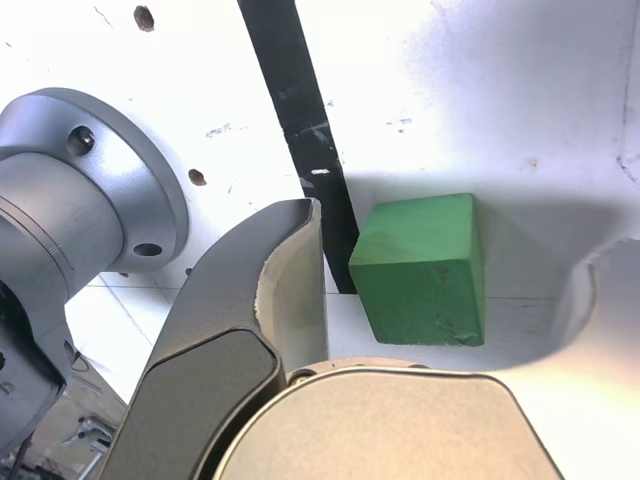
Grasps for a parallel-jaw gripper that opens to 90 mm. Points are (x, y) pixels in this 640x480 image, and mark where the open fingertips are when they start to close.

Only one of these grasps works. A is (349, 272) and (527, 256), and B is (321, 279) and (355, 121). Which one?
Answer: A

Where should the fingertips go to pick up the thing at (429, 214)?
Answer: [[350, 283], [534, 240]]

